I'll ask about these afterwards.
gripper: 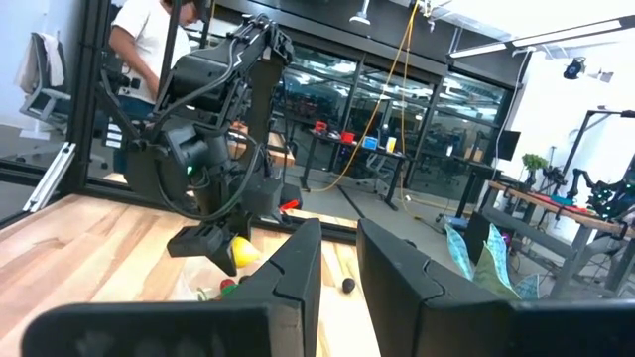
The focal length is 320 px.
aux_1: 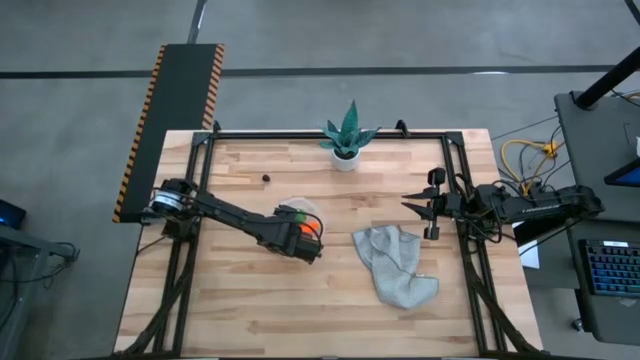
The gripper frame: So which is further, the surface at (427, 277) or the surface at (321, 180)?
the surface at (321, 180)
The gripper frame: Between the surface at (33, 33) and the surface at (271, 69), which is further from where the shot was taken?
the surface at (33, 33)
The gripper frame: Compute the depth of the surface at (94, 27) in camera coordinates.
around 60.6 centimetres
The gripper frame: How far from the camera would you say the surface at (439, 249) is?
around 330.3 centimetres
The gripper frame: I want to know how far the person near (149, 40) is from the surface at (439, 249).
around 305.7 centimetres
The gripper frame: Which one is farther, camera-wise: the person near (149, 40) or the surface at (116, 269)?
the person near (149, 40)
